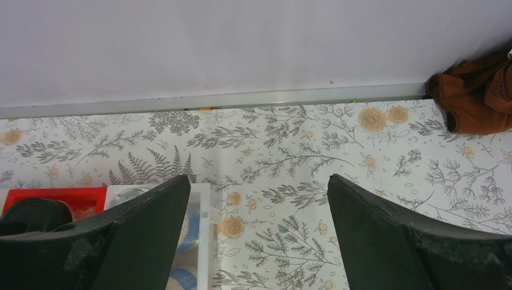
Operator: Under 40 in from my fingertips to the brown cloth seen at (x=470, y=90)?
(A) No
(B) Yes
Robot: B
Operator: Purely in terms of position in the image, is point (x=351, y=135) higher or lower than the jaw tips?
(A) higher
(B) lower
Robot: A
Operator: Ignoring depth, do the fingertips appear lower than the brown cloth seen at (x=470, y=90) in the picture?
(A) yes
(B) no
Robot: A
